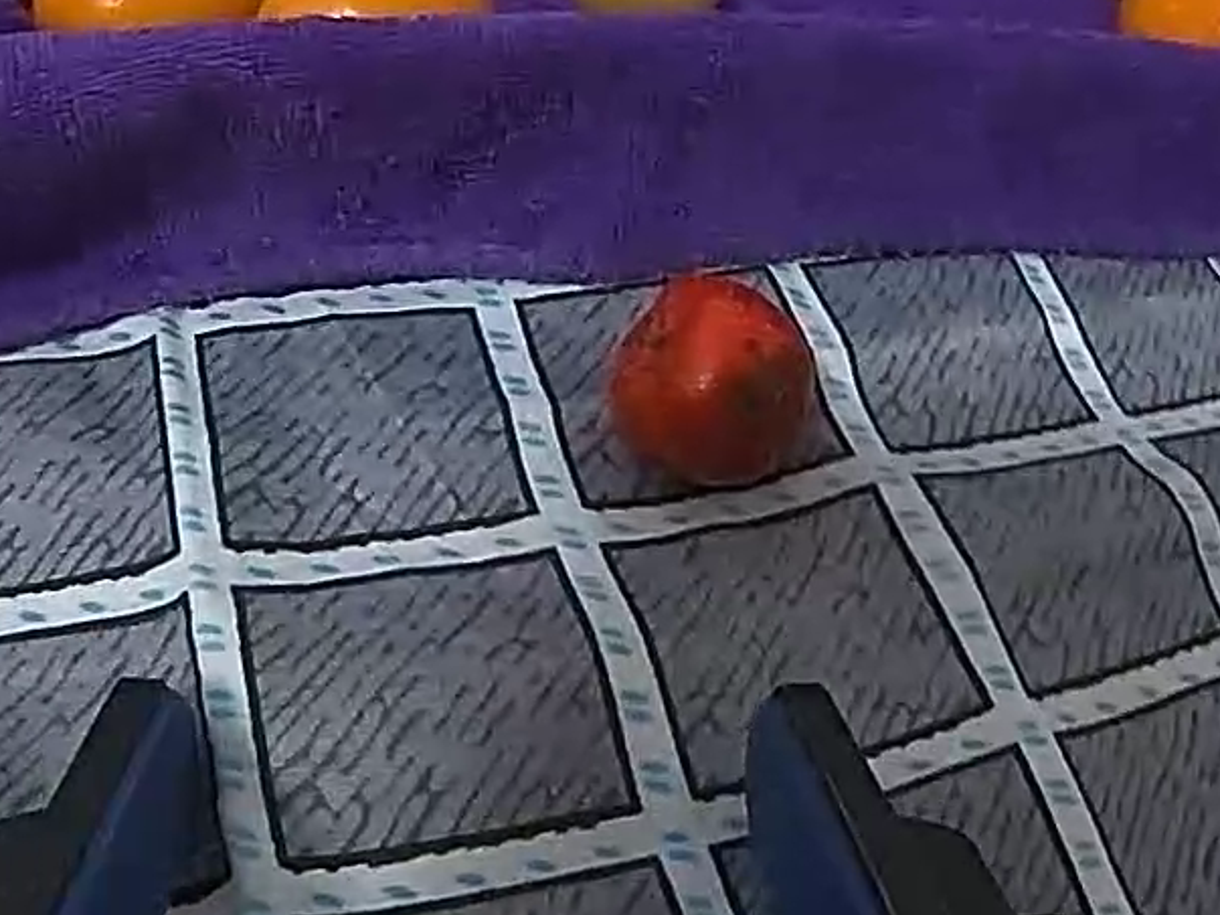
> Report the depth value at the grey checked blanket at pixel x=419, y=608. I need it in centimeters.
13.2 cm
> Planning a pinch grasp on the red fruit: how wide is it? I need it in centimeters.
2.4 cm
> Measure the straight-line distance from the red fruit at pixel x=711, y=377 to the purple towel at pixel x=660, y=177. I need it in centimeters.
3.3 cm
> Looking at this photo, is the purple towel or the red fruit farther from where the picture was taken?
the purple towel
